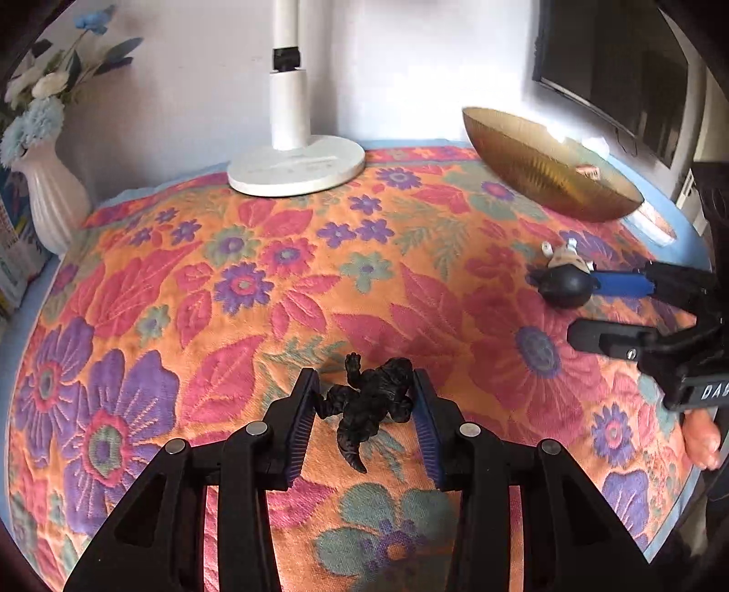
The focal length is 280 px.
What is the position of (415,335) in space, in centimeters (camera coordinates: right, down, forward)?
(2.9, 1.7, 14.6)

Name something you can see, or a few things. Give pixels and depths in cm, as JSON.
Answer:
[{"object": "small black figurine", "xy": [371, 403], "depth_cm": 10.5}, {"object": "woven floral cloth", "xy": [282, 292], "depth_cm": 16.4}, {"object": "doll", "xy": [564, 283], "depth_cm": 14.2}]

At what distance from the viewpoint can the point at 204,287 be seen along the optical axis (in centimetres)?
16.5

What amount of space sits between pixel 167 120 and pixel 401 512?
48.0 centimetres

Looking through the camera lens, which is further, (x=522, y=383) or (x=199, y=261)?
(x=199, y=261)

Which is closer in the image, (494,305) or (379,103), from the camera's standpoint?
(494,305)

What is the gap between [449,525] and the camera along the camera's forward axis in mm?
84

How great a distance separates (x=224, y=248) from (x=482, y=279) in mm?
187

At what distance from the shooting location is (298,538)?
0.080 m

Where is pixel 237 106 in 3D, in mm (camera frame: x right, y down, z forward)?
(-171, -273, 287)

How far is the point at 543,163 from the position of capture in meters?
0.187

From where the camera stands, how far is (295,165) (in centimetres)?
25.8

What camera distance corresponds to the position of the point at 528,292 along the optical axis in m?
0.170

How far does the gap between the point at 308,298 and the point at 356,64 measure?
0.359m

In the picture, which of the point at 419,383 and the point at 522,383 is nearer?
the point at 419,383

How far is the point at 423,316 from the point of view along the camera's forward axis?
0.507 feet

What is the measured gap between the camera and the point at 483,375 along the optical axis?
130 mm

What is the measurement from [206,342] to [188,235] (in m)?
0.117
